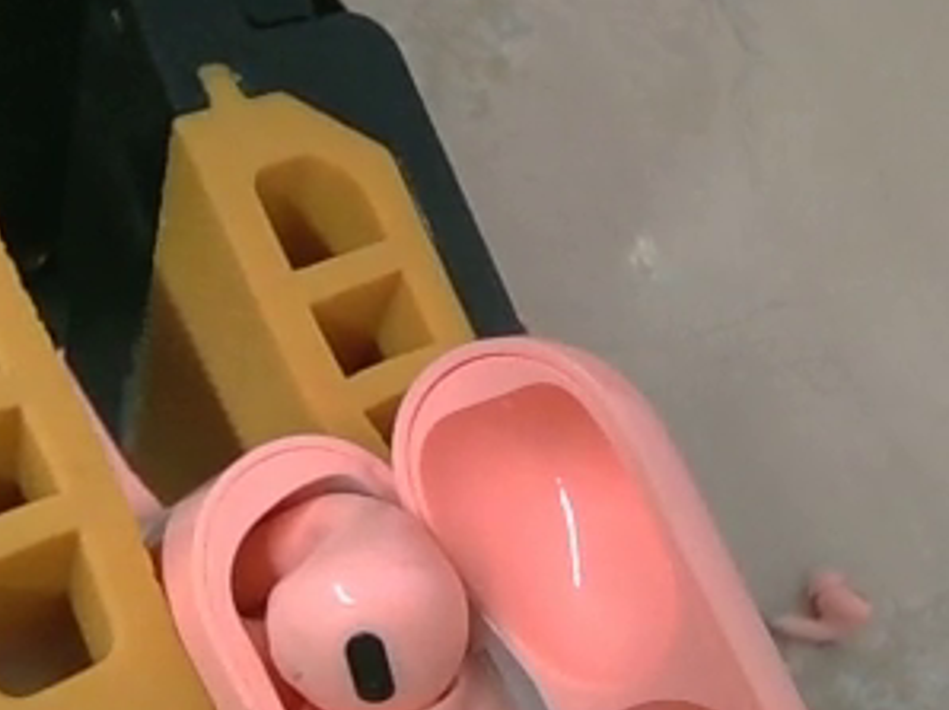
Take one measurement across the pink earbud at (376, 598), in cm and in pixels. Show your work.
Physical size ≈ 1.5 cm
Edges: (268, 652), (448, 563)
Size in pixels = √((448 − 268)² + (652 − 563)²) = 201 px
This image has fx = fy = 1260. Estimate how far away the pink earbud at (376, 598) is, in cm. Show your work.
Depth = focal length × physical size ÷ size in pixels = 1260 × 1.5 ÷ 201 = 9.4 cm
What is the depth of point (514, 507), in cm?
10.3
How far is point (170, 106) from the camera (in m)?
0.112
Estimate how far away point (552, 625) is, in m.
0.102
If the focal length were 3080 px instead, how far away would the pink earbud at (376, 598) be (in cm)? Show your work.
Depth = focal length × physical size ÷ size in pixels = 3080 × 1.5 ÷ 201 = 23.0 cm
